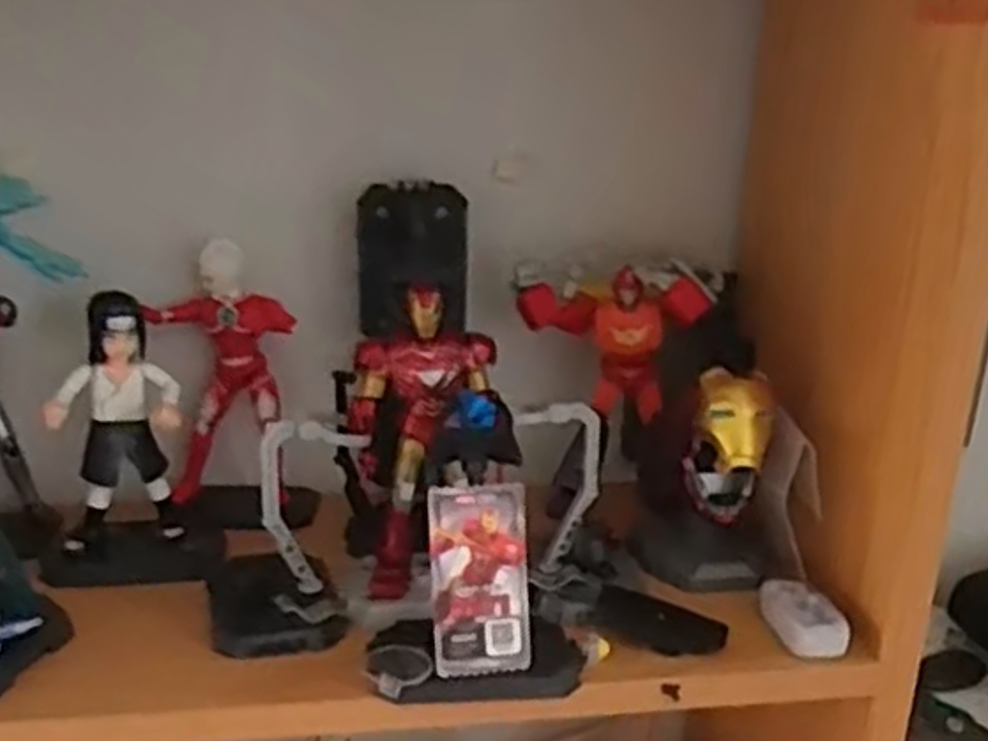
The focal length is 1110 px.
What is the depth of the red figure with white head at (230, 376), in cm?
45.5
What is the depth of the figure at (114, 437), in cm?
40.8
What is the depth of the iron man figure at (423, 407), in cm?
37.9
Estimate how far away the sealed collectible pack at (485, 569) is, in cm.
34.5
